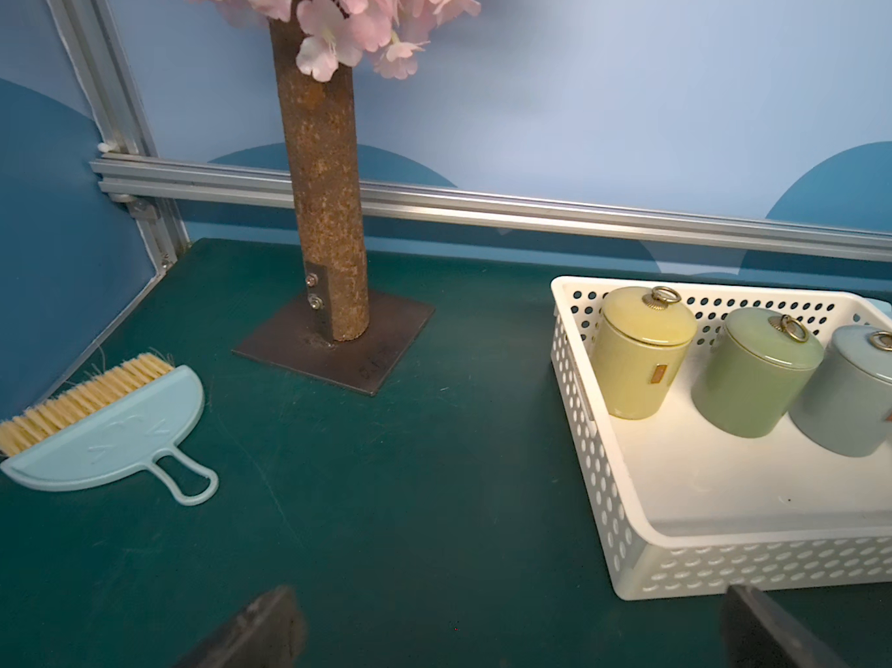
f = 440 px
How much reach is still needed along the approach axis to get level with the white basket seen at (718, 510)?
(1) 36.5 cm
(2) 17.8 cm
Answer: 2
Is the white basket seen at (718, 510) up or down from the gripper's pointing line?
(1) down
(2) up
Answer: 1
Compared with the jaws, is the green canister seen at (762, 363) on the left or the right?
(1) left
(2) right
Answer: 2
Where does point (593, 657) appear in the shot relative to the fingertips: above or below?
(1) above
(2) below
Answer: 2
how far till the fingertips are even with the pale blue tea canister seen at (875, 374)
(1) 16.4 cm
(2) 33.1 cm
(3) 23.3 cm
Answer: 3
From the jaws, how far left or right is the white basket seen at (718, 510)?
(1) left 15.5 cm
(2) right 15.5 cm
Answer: 2
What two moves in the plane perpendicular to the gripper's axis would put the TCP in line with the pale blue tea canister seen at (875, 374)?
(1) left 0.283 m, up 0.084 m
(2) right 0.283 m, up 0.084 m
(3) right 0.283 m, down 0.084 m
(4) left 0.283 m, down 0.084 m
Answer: 3
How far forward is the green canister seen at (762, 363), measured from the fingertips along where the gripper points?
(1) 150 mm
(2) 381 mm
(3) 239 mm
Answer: 3
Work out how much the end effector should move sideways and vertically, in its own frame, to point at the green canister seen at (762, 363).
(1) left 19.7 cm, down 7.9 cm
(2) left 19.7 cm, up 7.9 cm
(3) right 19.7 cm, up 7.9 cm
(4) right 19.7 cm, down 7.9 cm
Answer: 4
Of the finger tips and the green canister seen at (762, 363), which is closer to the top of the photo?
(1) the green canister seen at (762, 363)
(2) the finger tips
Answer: 1
